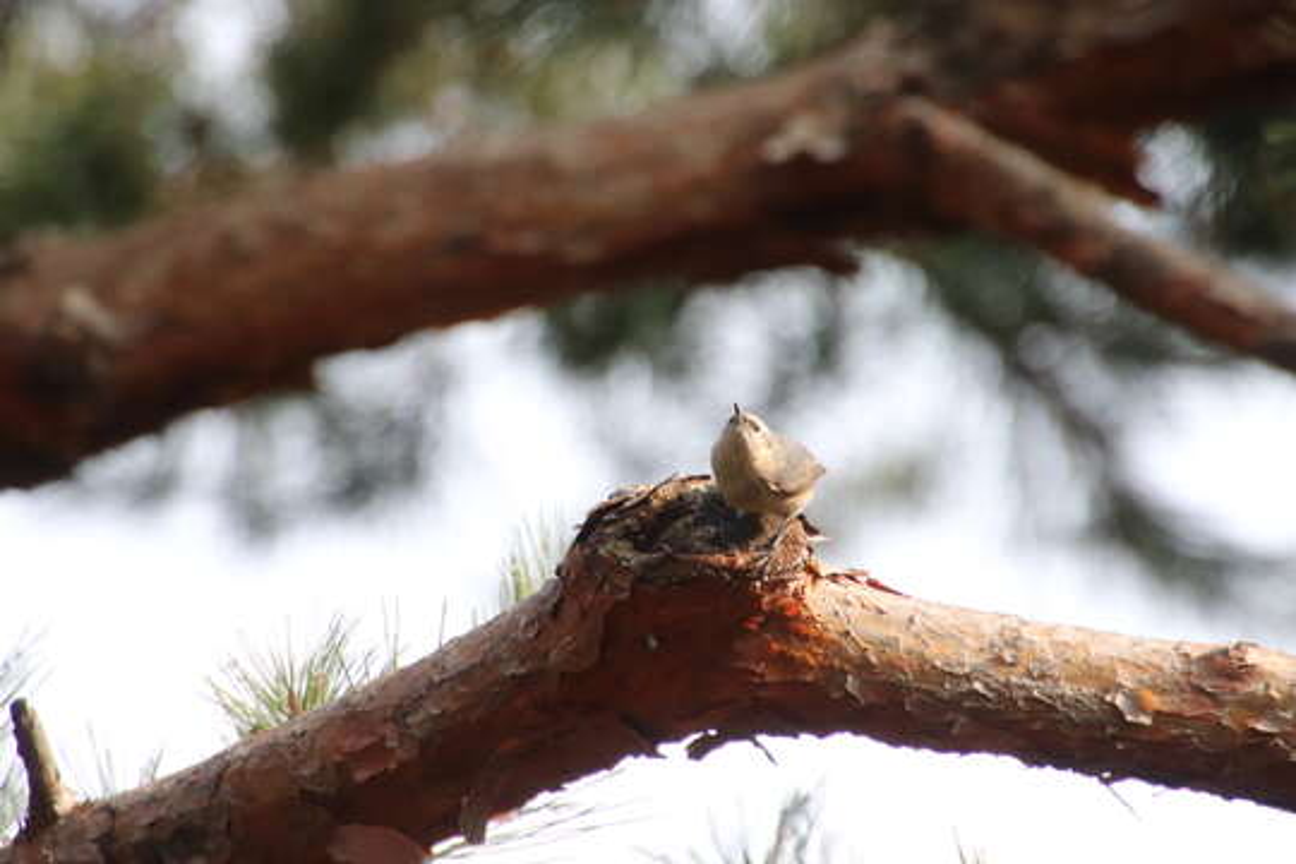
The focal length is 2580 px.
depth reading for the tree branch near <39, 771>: 2.1 metres
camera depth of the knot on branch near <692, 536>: 1.9 metres
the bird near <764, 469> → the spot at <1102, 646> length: 0.3 metres
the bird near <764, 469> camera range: 1.9 metres
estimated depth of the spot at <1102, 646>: 2.0 metres
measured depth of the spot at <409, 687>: 2.1 metres
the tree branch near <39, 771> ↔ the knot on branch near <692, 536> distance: 0.6 metres
